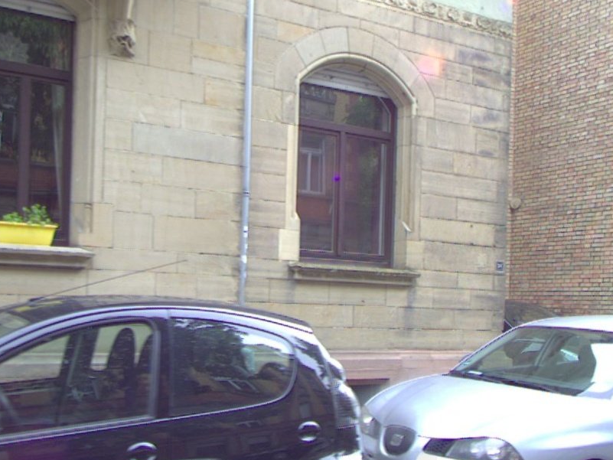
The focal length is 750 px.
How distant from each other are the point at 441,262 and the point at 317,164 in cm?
333

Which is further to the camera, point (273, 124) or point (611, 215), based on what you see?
point (611, 215)

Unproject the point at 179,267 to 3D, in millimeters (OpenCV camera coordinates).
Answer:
(-1139, 314, 6620)

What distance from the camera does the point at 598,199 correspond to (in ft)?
48.1

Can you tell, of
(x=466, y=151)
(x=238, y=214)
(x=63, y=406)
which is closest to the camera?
(x=63, y=406)

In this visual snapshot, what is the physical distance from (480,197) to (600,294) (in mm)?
6353

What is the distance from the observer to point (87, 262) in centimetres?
612

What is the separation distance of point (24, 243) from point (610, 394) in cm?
431

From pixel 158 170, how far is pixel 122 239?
667 mm

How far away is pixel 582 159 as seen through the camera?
15.0 meters

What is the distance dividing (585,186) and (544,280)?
1.85 m

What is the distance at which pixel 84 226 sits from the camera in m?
6.06

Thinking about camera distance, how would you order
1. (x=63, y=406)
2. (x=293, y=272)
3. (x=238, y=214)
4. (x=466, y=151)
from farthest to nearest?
(x=466, y=151)
(x=293, y=272)
(x=238, y=214)
(x=63, y=406)

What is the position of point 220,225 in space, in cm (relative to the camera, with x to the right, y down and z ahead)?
(-80, -4, 685)

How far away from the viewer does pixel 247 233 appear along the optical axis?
7.28 meters

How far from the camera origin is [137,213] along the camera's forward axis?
636cm

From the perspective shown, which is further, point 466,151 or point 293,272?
point 466,151

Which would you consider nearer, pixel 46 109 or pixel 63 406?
pixel 63 406

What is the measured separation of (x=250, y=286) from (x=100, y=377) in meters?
3.41

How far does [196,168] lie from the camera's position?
6.78 m

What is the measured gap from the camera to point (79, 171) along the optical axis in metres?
6.15

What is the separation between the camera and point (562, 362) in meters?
6.74

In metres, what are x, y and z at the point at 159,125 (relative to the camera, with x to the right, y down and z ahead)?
(-1.30, -0.87, 6.60)
